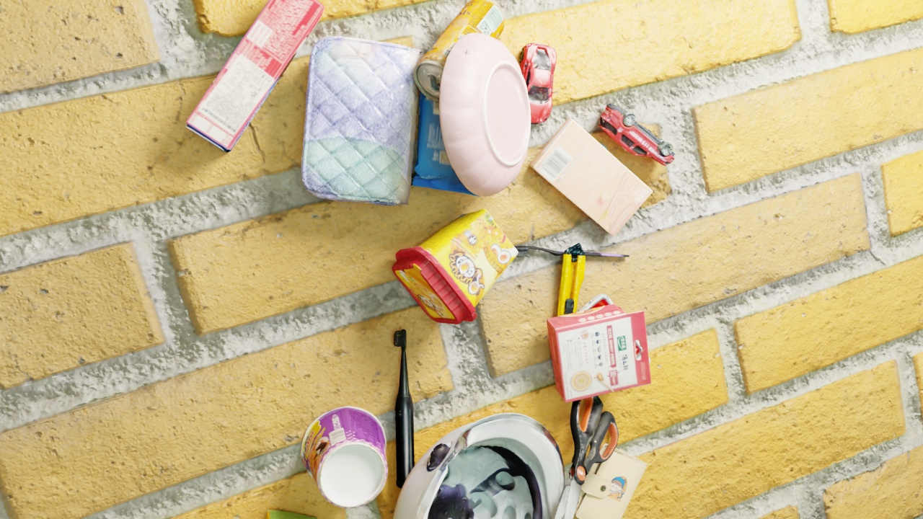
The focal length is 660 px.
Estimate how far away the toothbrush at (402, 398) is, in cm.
87.8
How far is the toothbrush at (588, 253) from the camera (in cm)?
93.0
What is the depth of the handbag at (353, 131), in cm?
80.5
